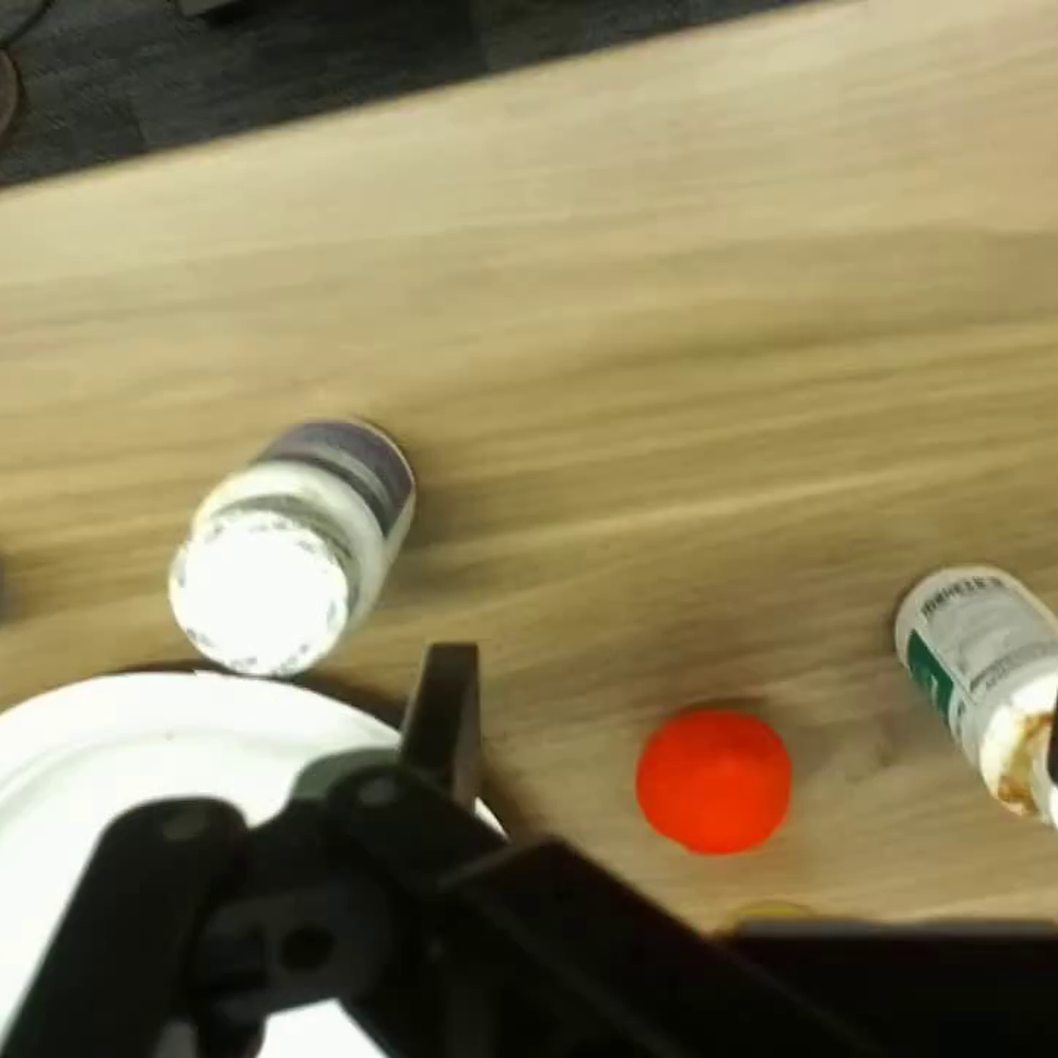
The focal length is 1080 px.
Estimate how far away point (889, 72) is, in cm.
27.7
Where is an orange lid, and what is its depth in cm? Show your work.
Pixel: (716, 761)
Edges: (637, 781), (791, 781)
Size in the image = 791 - 637 = 154 px
True size ~ 4.4 cm
Distance = focal length * true size / size in the image = 1080 * 4.4 / 154 = 30.9 cm
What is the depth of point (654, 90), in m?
0.279
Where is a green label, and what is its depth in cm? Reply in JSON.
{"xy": [932, 678], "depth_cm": 29.2}
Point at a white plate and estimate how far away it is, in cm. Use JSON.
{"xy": [128, 739], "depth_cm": 32.5}
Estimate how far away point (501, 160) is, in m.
0.285
